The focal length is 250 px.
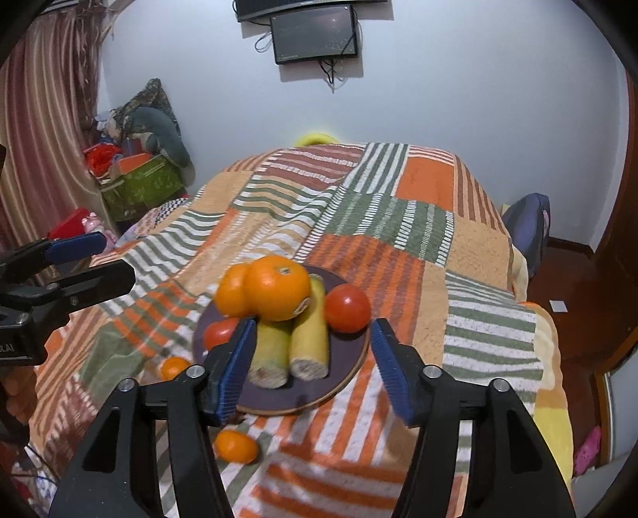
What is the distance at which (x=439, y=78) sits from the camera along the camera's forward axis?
77.5 cm

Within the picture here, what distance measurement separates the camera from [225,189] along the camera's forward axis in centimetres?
48.7

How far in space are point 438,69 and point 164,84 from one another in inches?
61.33

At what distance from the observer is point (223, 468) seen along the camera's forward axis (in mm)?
141

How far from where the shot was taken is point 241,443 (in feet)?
0.472

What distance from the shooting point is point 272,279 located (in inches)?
7.97

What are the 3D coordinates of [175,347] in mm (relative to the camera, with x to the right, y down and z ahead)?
(-157, 96, 241)

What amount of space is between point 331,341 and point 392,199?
0.938 feet

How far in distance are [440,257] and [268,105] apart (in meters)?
1.183

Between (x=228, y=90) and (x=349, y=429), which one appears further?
(x=228, y=90)

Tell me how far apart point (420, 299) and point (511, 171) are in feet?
4.196

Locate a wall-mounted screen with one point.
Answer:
[314, 34]

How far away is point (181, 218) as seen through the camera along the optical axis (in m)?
0.458

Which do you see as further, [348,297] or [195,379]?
[348,297]

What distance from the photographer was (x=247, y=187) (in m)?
0.474

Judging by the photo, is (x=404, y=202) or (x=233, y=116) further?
(x=233, y=116)

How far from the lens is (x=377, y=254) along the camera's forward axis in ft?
1.098

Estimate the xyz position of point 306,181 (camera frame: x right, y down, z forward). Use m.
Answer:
(-0.010, -0.165, 0.472)
